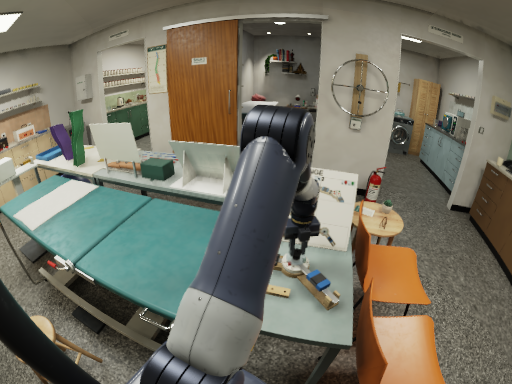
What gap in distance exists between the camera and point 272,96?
5.624 metres

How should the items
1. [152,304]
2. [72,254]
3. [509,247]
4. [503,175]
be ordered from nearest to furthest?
[152,304]
[72,254]
[509,247]
[503,175]

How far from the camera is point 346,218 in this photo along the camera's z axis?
871 mm

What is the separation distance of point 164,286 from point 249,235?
2.220 feet

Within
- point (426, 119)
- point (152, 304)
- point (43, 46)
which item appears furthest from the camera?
point (426, 119)

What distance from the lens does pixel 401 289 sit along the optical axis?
3.409 feet

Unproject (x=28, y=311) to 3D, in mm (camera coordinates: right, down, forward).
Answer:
(-1785, 938, 1107)

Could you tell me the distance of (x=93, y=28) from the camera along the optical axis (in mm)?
2638

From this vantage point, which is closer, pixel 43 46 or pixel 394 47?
pixel 394 47

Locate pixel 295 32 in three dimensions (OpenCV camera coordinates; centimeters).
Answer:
(86.4, -348.8, 441.2)

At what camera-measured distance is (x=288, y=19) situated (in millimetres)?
2255

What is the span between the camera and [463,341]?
101.0 centimetres

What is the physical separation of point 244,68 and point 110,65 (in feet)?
10.411

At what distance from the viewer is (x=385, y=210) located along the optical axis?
5.301 feet

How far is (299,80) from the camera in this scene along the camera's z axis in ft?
17.258

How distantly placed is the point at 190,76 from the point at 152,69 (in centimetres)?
71.1

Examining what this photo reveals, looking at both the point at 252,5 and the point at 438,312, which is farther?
the point at 252,5

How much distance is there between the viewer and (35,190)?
4.568 ft

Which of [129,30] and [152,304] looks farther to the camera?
[129,30]

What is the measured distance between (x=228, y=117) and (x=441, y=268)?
116.12 inches

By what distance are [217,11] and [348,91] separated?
6.238 feet

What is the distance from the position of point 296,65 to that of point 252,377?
19.324 feet

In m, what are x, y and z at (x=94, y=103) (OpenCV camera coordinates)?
(-2.995, -1.641, 3.550)
